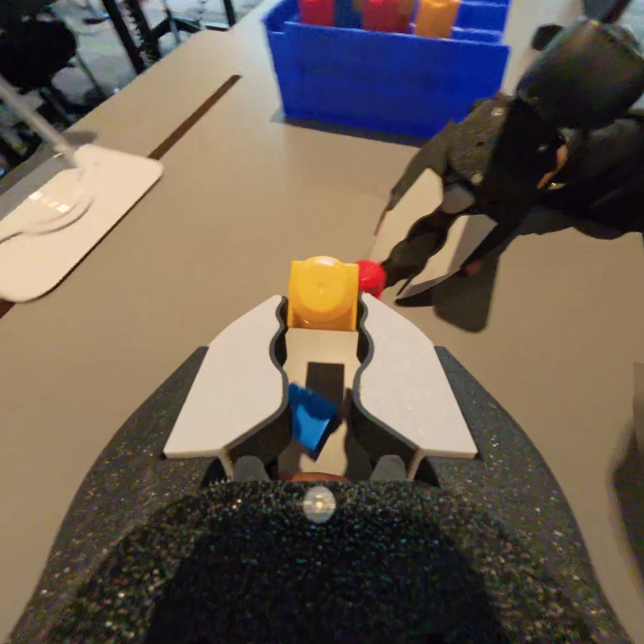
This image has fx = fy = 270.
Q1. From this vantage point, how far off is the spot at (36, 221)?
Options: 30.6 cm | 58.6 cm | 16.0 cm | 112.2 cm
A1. 30.6 cm

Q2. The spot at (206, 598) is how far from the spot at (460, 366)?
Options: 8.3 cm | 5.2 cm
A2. 8.3 cm

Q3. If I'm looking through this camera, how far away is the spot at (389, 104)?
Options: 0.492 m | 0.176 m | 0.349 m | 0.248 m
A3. 0.349 m

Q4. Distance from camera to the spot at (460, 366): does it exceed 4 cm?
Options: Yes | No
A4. Yes

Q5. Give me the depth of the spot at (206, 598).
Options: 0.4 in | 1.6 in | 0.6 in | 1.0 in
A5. 1.6 in

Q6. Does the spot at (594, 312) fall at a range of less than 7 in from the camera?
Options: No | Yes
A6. No

